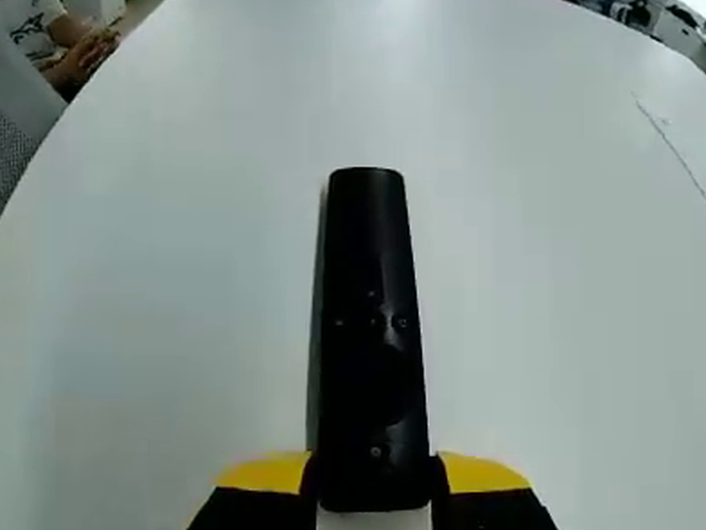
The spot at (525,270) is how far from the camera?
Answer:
The spot at (525,270) has a depth from the camera of 17.4 cm.
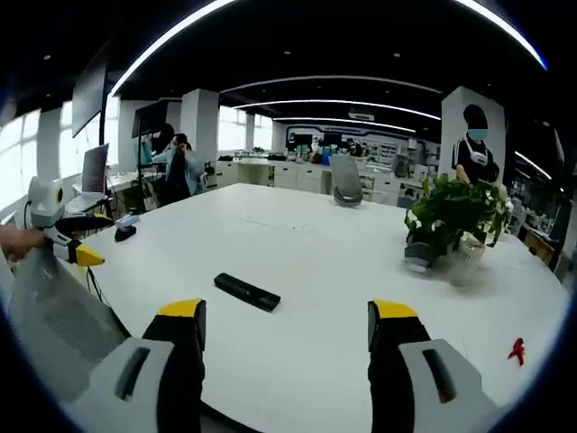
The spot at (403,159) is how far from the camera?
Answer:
The spot at (403,159) has a depth from the camera of 269.3 cm.
